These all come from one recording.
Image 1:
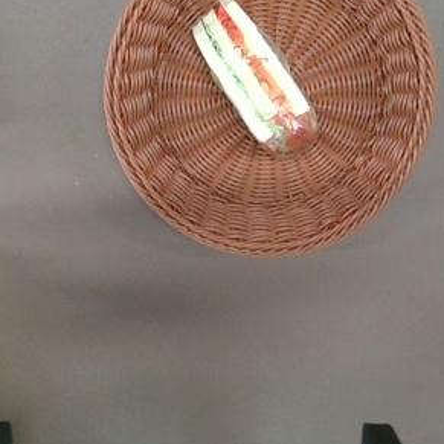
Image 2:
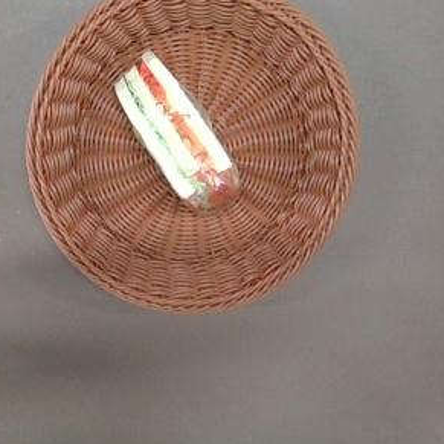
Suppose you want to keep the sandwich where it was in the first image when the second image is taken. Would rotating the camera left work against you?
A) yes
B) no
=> B
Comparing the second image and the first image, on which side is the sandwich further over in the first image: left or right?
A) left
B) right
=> B
